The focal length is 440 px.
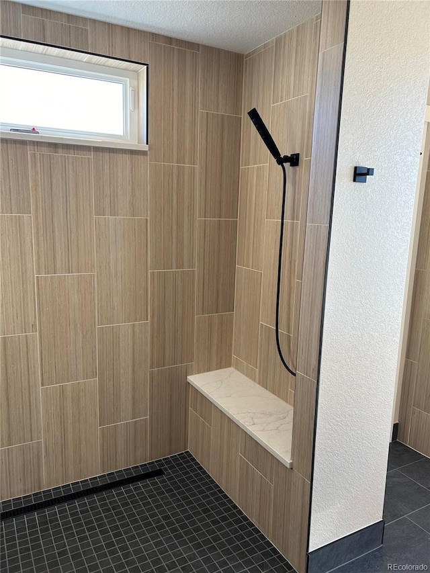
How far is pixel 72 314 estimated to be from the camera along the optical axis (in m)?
2.24

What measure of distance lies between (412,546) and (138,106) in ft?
8.22

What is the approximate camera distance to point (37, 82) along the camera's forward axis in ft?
6.95

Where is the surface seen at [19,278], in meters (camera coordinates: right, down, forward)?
(-0.93, -0.04, 2.09)

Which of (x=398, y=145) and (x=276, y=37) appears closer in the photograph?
(x=398, y=145)

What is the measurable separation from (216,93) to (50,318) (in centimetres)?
150

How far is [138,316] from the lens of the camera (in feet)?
7.95

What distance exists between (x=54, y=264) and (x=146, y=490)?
4.18 ft

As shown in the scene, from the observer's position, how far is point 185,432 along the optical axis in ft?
8.80

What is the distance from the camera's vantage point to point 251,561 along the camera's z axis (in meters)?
1.88

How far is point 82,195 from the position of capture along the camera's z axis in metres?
2.17

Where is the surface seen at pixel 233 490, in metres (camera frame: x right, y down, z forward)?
(0.09, 1.05, 2.25)

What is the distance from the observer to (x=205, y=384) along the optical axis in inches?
99.3

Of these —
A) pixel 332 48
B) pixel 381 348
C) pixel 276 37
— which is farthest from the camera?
pixel 276 37

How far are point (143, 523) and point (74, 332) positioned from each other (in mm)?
983

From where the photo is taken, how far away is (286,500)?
1.86 meters

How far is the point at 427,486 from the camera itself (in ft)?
7.88

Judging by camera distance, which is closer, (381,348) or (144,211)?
(381,348)

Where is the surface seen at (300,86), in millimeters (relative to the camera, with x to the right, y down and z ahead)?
(405, -943, 2080)

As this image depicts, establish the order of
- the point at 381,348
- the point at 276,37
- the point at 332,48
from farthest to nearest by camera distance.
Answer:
the point at 276,37, the point at 381,348, the point at 332,48

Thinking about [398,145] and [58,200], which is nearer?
[398,145]

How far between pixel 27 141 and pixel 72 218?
1.30 feet

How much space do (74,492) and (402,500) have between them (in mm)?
1706
